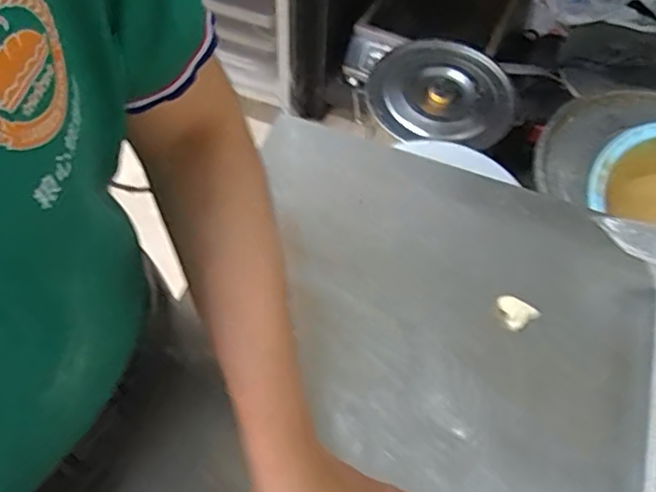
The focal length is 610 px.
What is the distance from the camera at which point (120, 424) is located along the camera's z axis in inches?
18.89

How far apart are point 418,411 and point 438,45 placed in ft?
3.73

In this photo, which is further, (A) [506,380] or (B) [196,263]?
(A) [506,380]

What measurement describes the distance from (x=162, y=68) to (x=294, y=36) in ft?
3.92

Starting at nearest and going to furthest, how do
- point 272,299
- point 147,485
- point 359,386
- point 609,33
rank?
point 272,299 < point 147,485 < point 359,386 < point 609,33

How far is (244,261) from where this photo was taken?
36.7 cm

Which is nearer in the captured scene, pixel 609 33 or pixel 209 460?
pixel 209 460

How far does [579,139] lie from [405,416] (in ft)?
2.94

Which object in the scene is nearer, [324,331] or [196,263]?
[196,263]

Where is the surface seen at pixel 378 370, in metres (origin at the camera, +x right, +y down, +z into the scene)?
(0.043, 0.106, 0.513)

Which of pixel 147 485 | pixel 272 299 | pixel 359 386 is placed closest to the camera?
pixel 272 299

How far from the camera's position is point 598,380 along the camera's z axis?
527mm

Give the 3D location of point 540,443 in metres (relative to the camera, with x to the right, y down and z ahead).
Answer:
(0.172, 0.160, 0.492)

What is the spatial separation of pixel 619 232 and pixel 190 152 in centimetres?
39.1

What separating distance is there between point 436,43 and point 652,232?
102.0cm

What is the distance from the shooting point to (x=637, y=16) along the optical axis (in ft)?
4.86

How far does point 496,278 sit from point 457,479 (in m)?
0.19

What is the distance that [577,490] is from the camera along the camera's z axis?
472mm

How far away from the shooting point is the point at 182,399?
0.50m

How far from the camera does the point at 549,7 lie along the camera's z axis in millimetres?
1608

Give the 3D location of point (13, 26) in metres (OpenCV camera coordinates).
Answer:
(-0.105, -0.073, 0.203)

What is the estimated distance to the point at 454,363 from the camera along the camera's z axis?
1.721ft

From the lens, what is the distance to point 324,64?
1.56m
